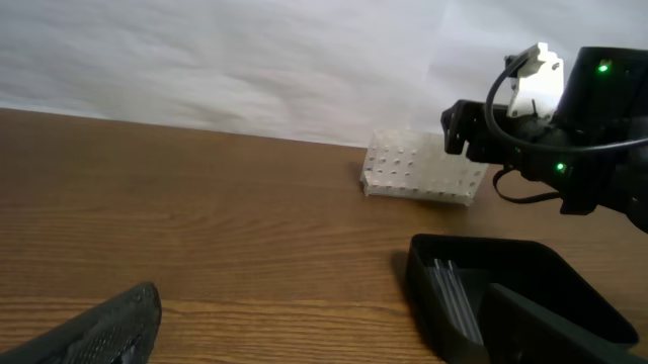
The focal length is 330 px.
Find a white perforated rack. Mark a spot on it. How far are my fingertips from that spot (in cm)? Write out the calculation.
Where the fingertips would meet: pixel (317, 304), depth ~ 9.6 cm
White perforated rack: pixel (410, 171), depth ~ 49.4 cm
Ahead = object depth - fingertip depth = 49.4 - 9.6 = 39.8 cm
Right of the fingertips ~ 14.1 cm
Down from the fingertips ~ -5.3 cm
Straight-line distance = sqrt(ahead**2 + right**2 + down**2) = sqrt(39.8**2 + 14.1**2 + (-5.3)**2) = 42.6 cm
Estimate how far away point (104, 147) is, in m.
0.506
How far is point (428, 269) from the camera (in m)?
0.368
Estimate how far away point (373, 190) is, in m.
0.505
